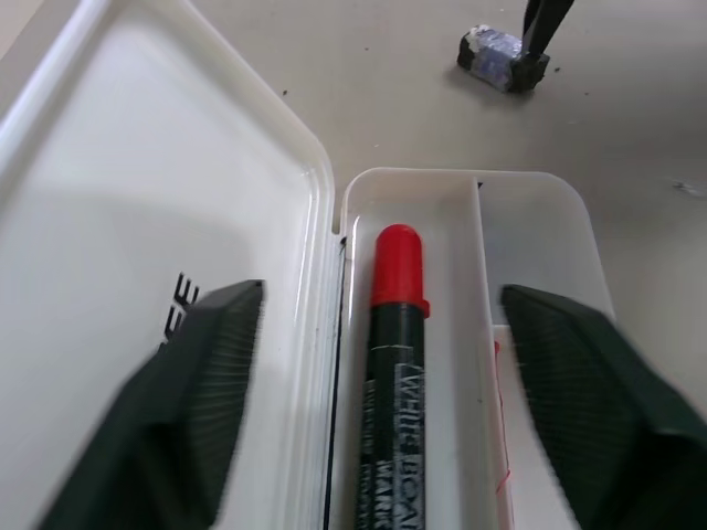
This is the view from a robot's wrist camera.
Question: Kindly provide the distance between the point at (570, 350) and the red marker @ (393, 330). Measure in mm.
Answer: 63 mm

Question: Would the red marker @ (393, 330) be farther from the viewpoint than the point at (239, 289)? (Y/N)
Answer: Y

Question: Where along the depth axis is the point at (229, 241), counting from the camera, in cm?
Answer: 12.6 cm

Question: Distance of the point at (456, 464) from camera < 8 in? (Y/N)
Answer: Y

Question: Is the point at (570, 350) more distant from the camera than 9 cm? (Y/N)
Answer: N

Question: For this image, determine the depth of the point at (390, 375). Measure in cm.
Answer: 12.5 cm

